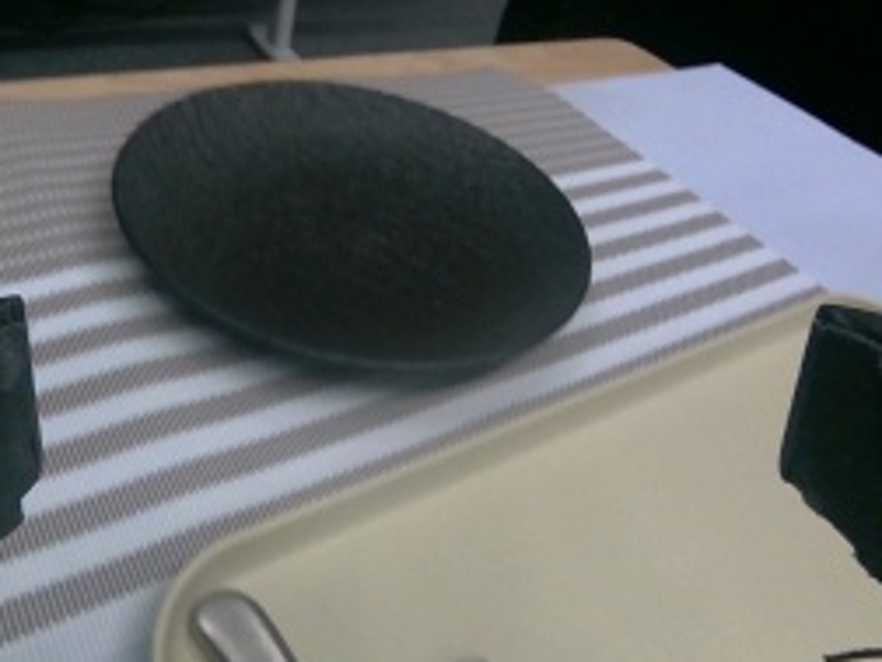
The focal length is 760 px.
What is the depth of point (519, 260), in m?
0.34
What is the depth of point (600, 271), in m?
0.37
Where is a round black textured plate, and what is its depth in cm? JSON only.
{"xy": [337, 218], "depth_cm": 34.5}
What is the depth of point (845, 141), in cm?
55.3
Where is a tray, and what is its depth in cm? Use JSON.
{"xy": [600, 555], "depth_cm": 24.2}
